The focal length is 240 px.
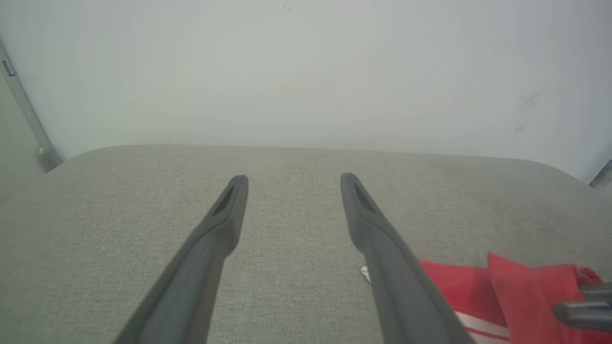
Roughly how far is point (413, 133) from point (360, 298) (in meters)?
0.596

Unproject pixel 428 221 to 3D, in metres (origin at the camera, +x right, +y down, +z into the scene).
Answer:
(0.172, 0.081, 0.324)

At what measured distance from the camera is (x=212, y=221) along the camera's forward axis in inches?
2.95

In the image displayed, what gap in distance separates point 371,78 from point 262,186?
43.0 centimetres

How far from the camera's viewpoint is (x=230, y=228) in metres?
0.077

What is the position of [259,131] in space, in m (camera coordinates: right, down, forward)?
(-0.129, -0.090, 0.665)

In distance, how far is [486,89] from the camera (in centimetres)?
65.0

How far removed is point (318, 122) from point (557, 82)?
720 millimetres

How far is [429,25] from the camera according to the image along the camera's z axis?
0.553 m

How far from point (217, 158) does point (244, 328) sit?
303mm

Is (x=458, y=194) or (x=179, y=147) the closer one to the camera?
(x=458, y=194)

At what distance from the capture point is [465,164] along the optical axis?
49.1 centimetres

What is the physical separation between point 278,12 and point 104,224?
1.680ft

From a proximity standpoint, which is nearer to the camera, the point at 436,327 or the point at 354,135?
the point at 436,327

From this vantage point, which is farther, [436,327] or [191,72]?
[191,72]

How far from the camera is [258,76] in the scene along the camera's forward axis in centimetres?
58.7

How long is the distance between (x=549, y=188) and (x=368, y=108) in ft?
1.387

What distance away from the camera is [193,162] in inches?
16.22

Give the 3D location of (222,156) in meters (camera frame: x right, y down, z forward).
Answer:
(-0.156, -0.013, 0.440)

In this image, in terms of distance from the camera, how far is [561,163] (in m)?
0.816

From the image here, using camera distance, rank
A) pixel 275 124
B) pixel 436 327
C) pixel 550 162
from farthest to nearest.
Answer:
1. pixel 550 162
2. pixel 275 124
3. pixel 436 327

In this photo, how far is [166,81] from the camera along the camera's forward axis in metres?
0.582

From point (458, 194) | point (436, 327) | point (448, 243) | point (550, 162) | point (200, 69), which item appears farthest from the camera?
point (550, 162)
